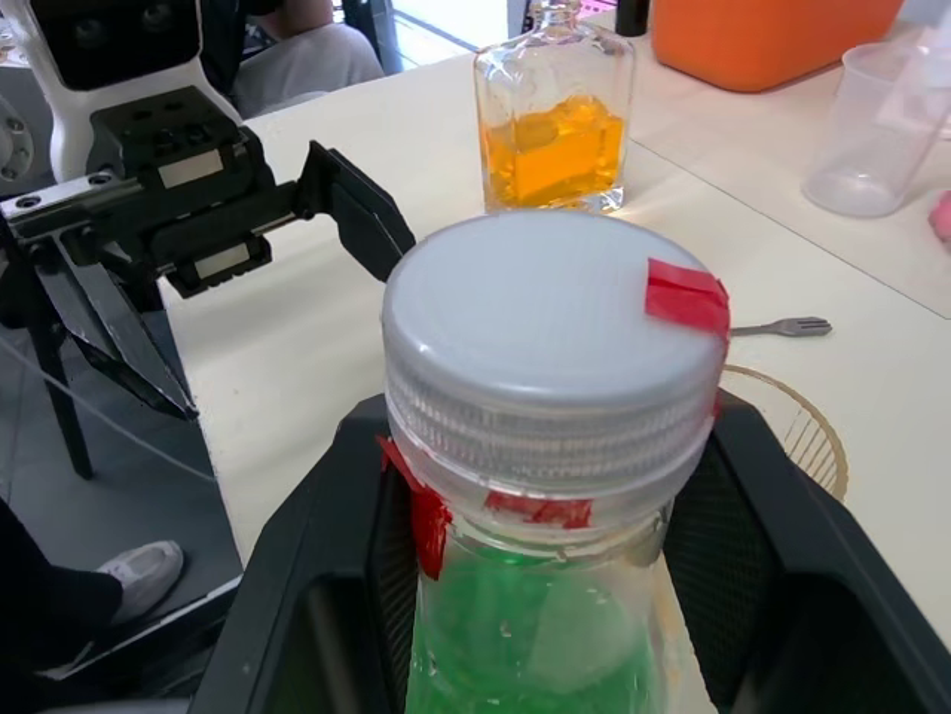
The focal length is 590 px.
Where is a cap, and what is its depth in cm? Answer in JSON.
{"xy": [552, 333], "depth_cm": 5.8}
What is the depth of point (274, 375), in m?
0.336
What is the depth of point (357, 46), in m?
1.049
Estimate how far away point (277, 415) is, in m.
0.315
